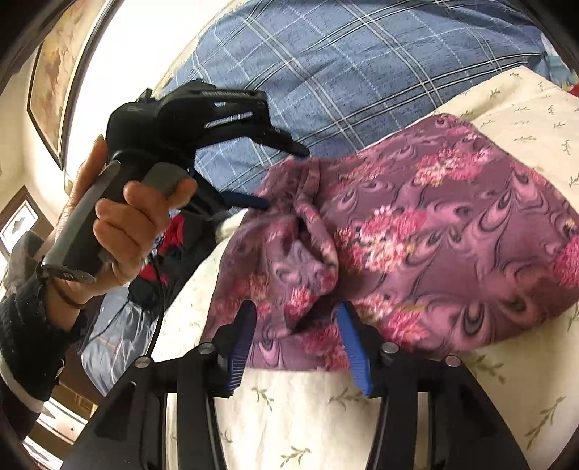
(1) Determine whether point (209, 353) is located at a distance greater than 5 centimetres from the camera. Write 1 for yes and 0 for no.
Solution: 1
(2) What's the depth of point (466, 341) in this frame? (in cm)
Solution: 6.7
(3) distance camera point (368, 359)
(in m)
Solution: 0.068
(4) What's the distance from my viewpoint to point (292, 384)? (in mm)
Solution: 117
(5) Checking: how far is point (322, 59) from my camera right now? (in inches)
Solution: 9.6
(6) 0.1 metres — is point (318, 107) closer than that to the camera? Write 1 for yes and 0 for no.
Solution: 0
